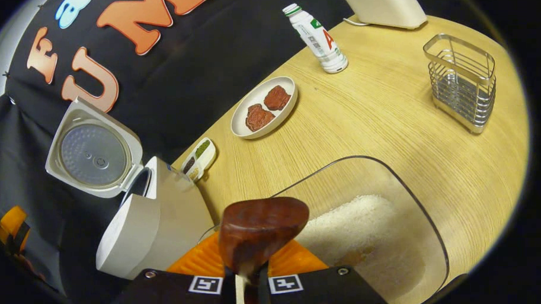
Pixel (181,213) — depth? 0.247 metres.
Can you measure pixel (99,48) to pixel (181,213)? 0.742 metres.
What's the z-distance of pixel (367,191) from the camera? 0.210 metres.
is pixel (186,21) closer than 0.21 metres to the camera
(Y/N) N.
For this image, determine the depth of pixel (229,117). 0.635 metres.
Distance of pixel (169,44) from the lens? 0.485 metres.
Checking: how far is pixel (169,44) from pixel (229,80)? 0.280 metres.
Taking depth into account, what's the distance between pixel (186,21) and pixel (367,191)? 0.710 metres.
